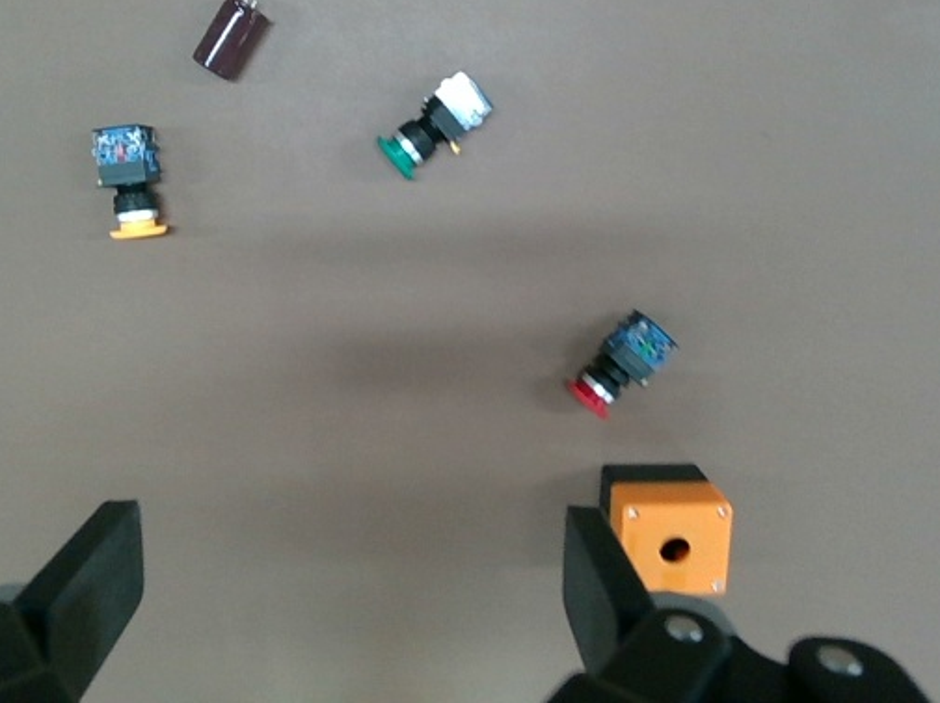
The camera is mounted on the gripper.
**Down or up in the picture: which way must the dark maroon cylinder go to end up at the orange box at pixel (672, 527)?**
Down.

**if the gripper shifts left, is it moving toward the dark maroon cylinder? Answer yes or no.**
Yes.

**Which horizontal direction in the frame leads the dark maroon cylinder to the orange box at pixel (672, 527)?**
Right.

